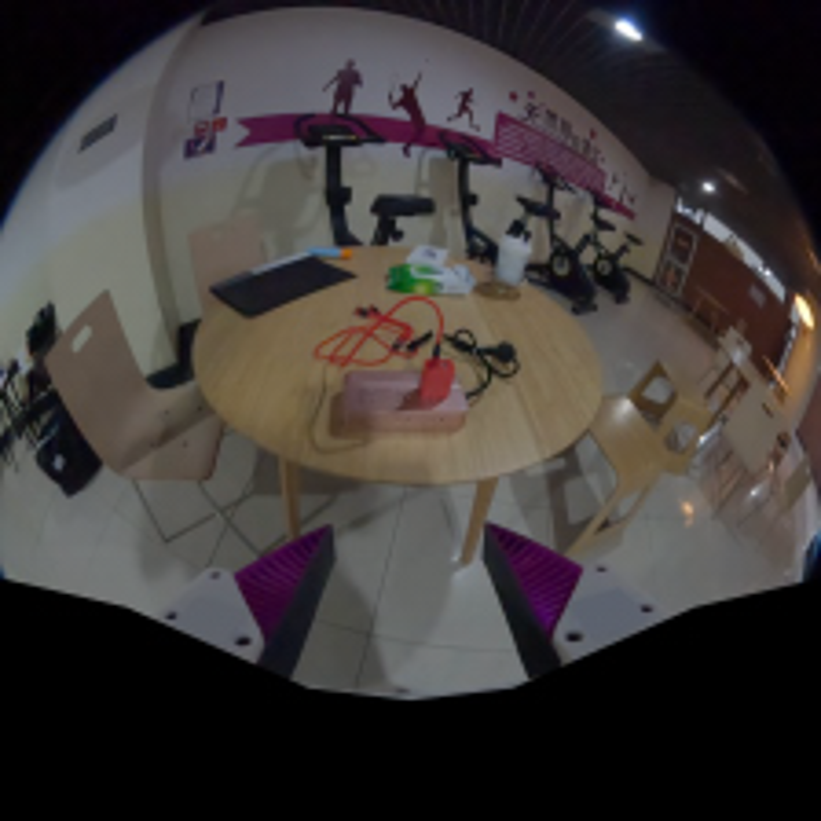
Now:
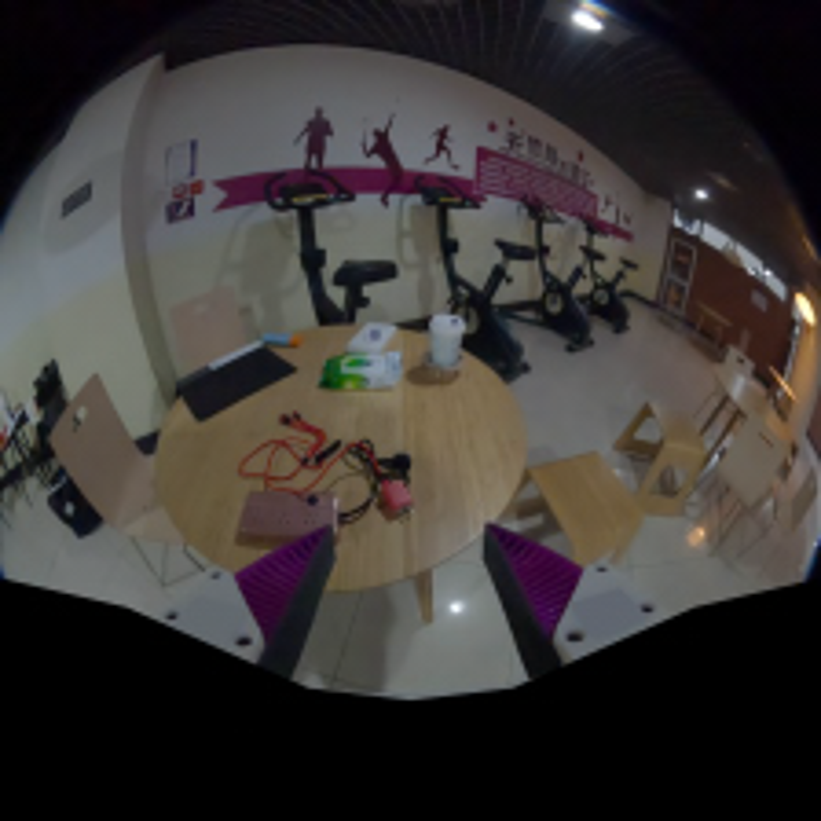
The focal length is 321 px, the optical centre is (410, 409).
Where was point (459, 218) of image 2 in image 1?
[476, 175]
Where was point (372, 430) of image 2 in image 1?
[458, 328]
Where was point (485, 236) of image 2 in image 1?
[499, 195]
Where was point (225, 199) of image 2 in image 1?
[247, 137]
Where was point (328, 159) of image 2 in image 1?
[354, 107]
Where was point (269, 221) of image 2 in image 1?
[291, 160]
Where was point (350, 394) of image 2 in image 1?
[422, 297]
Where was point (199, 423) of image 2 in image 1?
[249, 319]
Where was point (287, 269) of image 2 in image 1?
[305, 208]
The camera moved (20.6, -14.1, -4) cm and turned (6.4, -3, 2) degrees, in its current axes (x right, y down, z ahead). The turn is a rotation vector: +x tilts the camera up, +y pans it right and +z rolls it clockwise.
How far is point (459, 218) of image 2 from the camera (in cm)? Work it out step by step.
In image 1: (476, 175)
Lens distortion: too large to triangulate
Estimated depth ≈ 255.8 cm
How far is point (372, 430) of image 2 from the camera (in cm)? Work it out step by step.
In image 1: (458, 328)
Lens distortion: small
Corrected for the turn = (458, 328) rotated by (-6.4, 3, -2) degrees = (472, 363)
Shift in x = 472 − 372 = 100 px
Pixels from centre = 472 − 410 = 62 px
Depth = (focal length × move right − pixels from centre × move ahead) / shift = (321 × 20.6 − 62 × (-4)) / 100 = (6612.6 − (-248)) / 100 = 6860.6 / 100 = 68.6 cm
